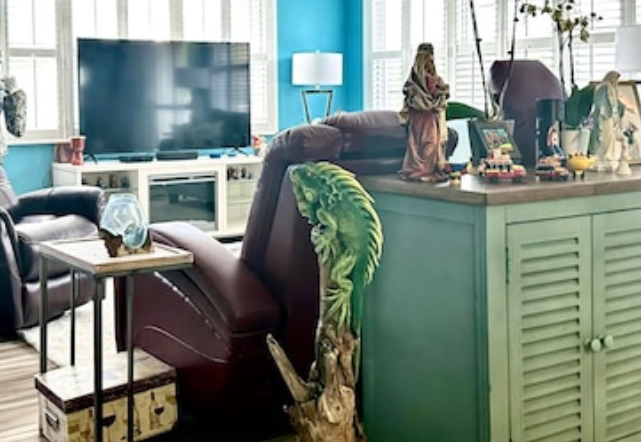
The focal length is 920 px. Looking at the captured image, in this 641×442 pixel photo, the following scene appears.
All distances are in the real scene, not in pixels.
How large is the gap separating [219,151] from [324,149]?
5.33m

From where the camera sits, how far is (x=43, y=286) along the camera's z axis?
118 inches

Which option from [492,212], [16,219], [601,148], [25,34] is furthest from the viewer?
[25,34]

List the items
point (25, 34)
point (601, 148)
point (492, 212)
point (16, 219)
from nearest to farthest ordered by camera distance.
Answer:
point (492, 212) → point (601, 148) → point (16, 219) → point (25, 34)

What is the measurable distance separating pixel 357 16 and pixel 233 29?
126cm

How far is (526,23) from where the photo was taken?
6922 mm

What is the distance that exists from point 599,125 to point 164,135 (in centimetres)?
509

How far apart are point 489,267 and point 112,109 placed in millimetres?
5420

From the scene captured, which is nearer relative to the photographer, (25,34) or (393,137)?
(393,137)

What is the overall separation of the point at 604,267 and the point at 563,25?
32.7 inches

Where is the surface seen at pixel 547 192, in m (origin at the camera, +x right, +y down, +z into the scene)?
(0.56, -0.07, 2.27)

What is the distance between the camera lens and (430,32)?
303 inches

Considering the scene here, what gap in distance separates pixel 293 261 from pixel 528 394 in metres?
0.87

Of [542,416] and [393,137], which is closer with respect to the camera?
[542,416]

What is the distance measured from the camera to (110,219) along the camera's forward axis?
2.78m

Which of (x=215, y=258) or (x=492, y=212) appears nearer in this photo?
(x=492, y=212)

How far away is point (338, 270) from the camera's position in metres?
2.28

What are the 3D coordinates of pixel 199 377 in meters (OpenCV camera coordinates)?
(-0.40, 0.51, 3.05)

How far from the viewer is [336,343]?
232 centimetres

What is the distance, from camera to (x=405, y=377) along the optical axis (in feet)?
8.34

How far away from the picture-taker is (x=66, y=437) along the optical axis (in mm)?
2875

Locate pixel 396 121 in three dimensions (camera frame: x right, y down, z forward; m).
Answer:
(0.23, -0.30, 2.80)

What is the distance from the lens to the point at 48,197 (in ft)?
16.9
